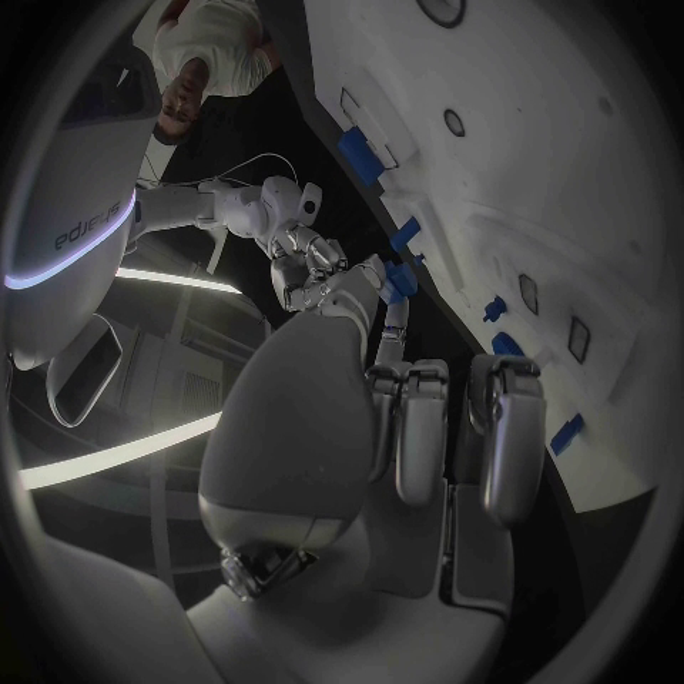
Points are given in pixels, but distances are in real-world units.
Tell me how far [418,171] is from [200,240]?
4.531 ft

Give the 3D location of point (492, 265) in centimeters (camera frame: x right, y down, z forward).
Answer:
(10.3, -4.4, 10.6)

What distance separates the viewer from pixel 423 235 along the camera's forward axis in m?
0.202

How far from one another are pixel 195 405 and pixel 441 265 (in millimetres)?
2549

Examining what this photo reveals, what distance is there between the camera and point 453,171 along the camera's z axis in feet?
0.277

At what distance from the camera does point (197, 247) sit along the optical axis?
3.285 feet

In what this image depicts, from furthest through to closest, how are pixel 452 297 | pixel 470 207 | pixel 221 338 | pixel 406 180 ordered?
pixel 221 338
pixel 452 297
pixel 406 180
pixel 470 207

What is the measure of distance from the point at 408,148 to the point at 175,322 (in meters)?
2.510

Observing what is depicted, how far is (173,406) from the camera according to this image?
1579 mm

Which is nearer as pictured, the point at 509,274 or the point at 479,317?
the point at 509,274

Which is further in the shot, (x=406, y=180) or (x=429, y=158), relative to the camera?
(x=406, y=180)

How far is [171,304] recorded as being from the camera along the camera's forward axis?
5.512ft

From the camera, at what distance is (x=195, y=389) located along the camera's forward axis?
6.139 ft

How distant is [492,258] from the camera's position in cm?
10.1

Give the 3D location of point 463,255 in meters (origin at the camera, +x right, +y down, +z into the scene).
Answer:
(0.118, -0.070, 0.160)

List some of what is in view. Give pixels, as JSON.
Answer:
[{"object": "board", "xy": [569, 173]}]

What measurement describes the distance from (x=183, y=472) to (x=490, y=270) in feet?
8.273

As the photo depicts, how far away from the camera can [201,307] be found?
210.6cm
